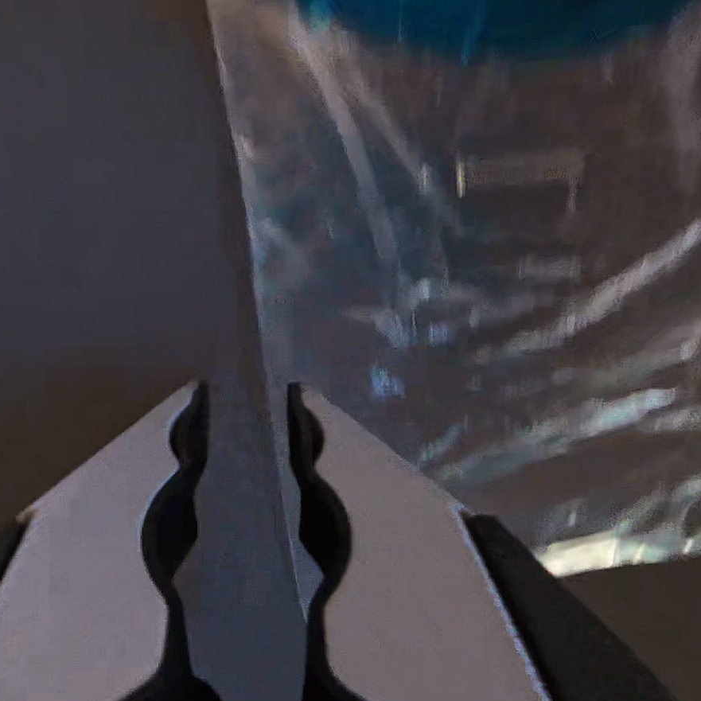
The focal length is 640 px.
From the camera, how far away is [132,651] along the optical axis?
0.217 feet

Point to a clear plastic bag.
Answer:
[569,282]

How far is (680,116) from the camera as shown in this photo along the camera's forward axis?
217 millimetres

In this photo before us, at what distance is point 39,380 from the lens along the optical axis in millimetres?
185

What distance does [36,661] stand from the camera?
6.3 cm

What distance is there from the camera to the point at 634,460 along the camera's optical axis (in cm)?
18.5

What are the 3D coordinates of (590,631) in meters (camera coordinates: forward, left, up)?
(0.078, -0.028, -0.034)

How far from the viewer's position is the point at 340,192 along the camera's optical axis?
20.8cm

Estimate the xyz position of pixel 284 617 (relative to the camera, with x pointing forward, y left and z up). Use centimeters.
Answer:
(16.7, 1.9, -7.4)

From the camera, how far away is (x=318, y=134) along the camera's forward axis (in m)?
0.214

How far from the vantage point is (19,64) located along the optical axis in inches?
8.59
